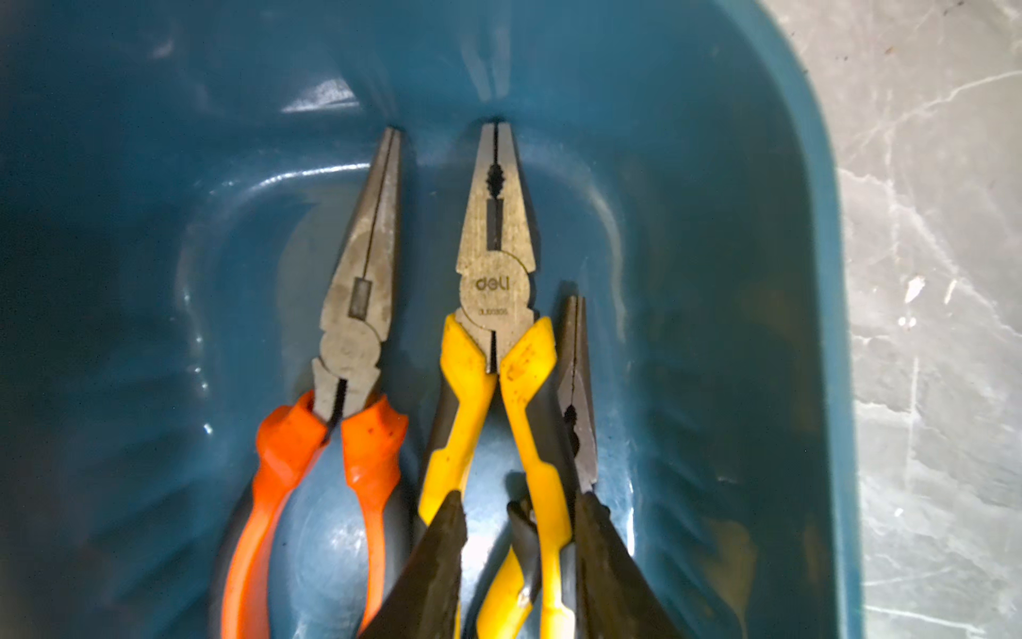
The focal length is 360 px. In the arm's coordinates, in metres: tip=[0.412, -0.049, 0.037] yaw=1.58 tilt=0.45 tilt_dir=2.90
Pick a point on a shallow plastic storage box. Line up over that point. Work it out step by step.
Shallow plastic storage box: at (193, 123)
Spot straight below the gripper: (505, 461)
Gap right in the image ≈ -0.078 m
Gap up in the image ≈ 0.094 m
Image right, in the arm's axes = (cos(yaw), sin(yaw)) = (cos(1.58), sin(1.58)) = (-0.009, 1.000)
Image up, in the arm's axes = (-sin(yaw), cos(yaw)) = (-1.000, -0.009)
Move = gap right × image right + gap up × image up = -0.078 × (-0.009, 1.000) + 0.094 × (-1.000, -0.009) = (-0.093, -0.079) m
New position = tip + move = (0.412, -0.049) + (-0.093, -0.079) = (0.319, -0.128) m
Distance to move = √((-0.093)² + (-0.079)²) = 0.122 m
Lined up already (within 0.02 m)? 0.122 ≥ 0.02, so no
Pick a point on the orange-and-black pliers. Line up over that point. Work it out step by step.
Orange-and-black pliers: at (293, 437)
Spot straight below the gripper: (505, 461)
Gap right in the image ≈ -0.062 m
Gap up in the image ≈ 0.017 m
Image right, in the arm's axes = (cos(yaw), sin(yaw)) = (cos(1.58), sin(1.58)) = (-0.009, 1.000)
Image up, in the arm's axes = (-sin(yaw), cos(yaw)) = (-1.000, -0.009)
Move = gap right × image right + gap up × image up = -0.062 × (-0.009, 1.000) + 0.017 × (-1.000, -0.009) = (-0.016, -0.062) m
New position = tip + move = (0.412, -0.049) + (-0.016, -0.062) = (0.396, -0.111) m
Distance to move = √((-0.016)² + (-0.062)²) = 0.064 m
Lined up already (within 0.02 m)? 0.064 ≥ 0.02, so no
